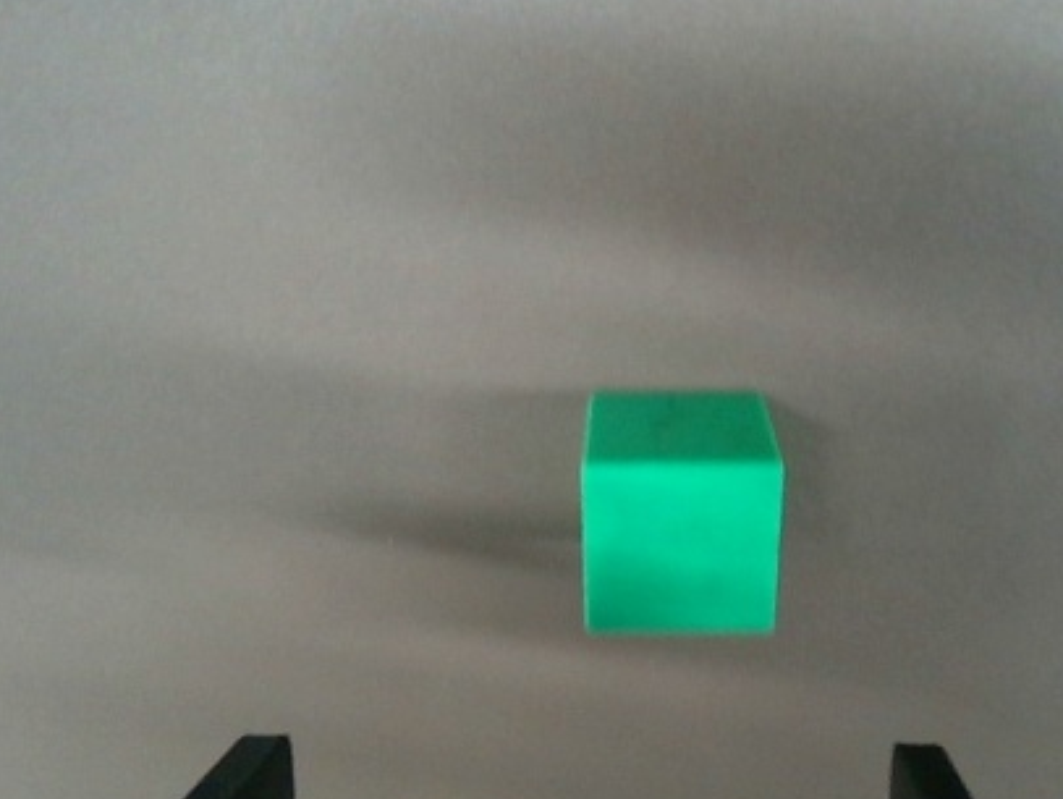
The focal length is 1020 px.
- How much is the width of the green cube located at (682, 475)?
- Approximately 3.3 centimetres.
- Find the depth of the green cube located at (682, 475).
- 16.7 centimetres or so.
